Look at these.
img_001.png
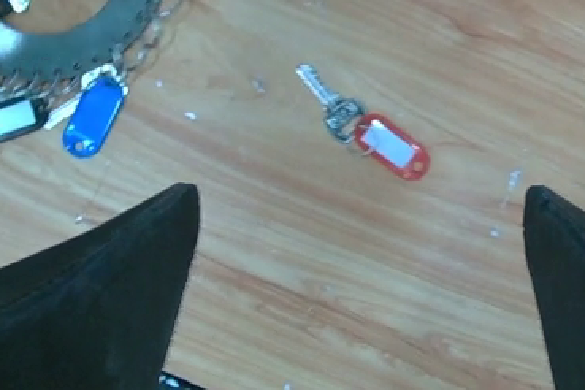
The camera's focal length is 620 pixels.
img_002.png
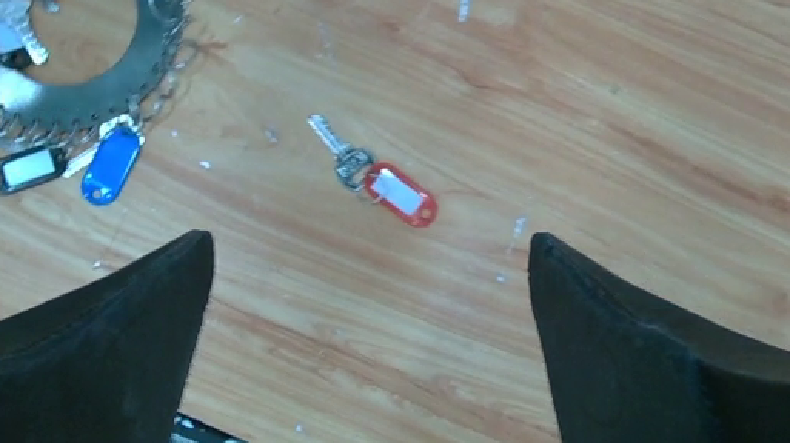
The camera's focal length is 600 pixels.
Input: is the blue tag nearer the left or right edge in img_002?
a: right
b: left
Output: b
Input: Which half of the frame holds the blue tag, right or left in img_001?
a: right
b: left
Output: b
